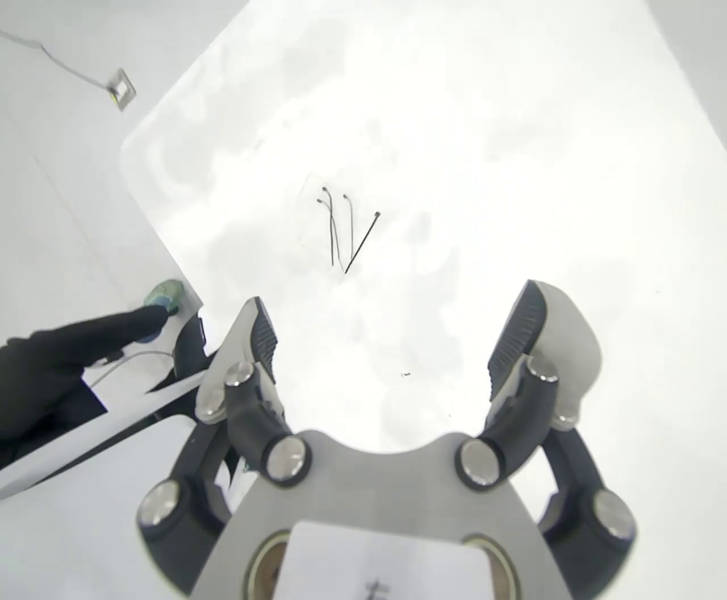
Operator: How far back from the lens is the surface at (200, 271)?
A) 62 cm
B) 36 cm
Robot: B)
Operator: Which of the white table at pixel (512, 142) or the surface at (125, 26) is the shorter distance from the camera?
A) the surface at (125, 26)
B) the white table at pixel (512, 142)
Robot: B)
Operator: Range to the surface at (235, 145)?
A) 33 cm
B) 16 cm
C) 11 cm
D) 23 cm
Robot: A)
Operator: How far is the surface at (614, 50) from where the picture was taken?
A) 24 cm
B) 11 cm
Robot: A)
